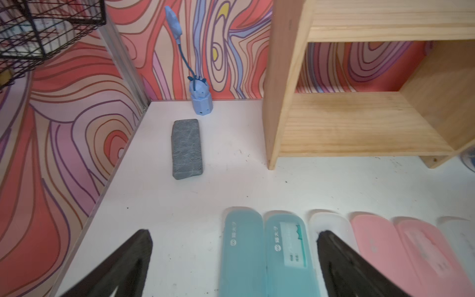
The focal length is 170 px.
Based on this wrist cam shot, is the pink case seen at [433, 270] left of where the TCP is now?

No.

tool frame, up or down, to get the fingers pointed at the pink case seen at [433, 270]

Down.

